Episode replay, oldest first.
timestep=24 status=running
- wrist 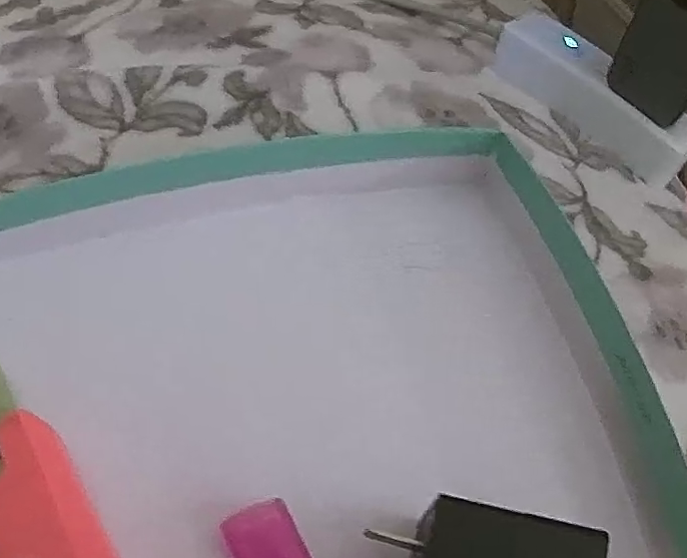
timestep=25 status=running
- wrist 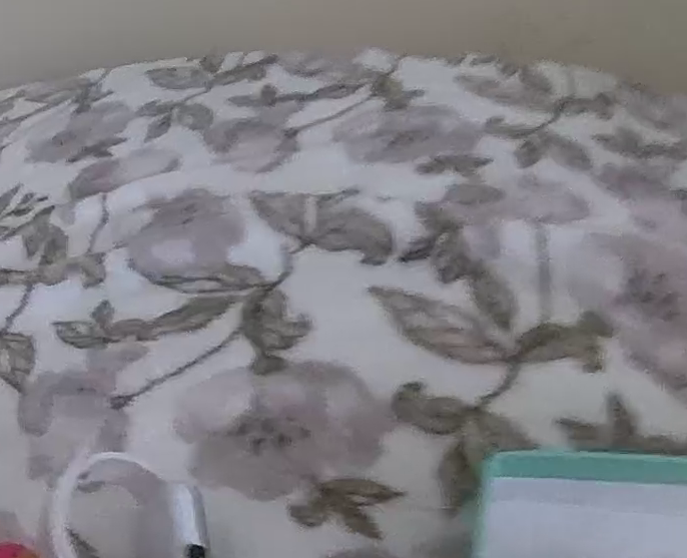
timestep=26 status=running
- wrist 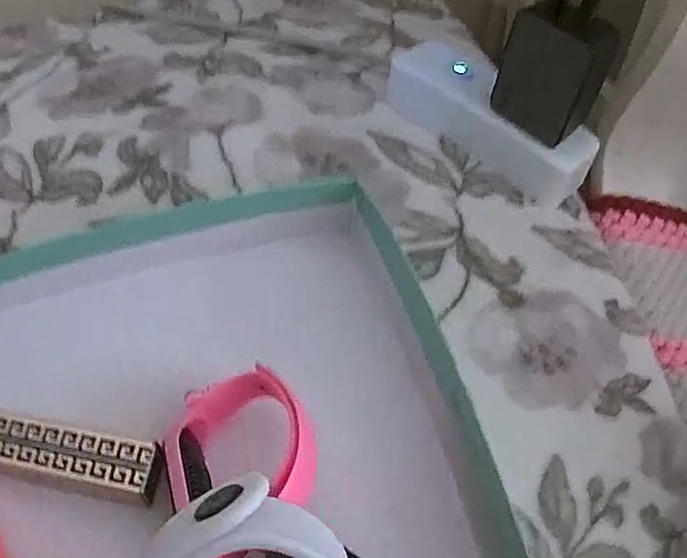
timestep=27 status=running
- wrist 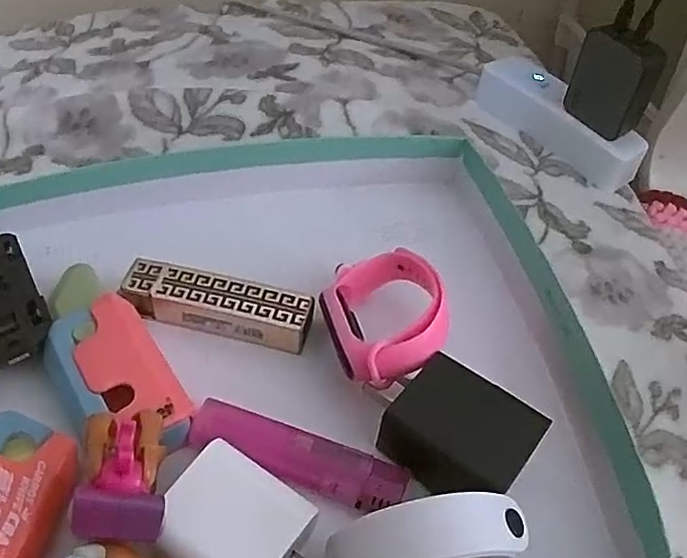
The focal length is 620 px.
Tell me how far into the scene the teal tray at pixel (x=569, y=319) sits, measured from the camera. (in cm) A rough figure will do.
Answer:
25
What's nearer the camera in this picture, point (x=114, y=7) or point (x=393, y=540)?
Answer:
point (x=393, y=540)
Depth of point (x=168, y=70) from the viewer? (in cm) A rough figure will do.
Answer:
42
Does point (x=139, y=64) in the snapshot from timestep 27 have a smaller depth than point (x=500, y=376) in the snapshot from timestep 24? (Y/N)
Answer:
N
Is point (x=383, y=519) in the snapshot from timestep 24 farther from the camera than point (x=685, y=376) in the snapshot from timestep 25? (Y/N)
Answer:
N
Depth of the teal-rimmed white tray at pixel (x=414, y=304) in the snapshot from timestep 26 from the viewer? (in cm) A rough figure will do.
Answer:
24
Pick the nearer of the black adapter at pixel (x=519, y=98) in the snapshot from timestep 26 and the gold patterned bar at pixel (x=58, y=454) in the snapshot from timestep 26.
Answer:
gold patterned bar
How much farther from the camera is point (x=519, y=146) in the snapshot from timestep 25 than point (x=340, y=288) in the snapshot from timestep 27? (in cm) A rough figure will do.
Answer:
6
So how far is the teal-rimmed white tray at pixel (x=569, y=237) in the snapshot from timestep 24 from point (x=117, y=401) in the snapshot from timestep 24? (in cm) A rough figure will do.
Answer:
17
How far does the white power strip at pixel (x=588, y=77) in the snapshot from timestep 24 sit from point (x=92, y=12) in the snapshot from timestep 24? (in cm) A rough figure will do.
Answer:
28
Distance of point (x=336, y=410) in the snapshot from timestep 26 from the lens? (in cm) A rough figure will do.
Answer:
23
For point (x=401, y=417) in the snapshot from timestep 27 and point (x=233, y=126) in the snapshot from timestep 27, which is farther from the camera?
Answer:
point (x=233, y=126) in the snapshot from timestep 27
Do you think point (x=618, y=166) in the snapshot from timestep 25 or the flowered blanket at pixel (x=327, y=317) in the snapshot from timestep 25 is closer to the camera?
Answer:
flowered blanket at pixel (x=327, y=317) in the snapshot from timestep 25
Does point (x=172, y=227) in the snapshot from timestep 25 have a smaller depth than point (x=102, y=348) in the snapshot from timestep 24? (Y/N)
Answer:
N
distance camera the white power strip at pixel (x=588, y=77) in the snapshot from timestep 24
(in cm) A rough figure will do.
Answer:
30
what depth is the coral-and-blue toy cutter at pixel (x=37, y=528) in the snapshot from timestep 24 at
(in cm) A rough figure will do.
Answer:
14
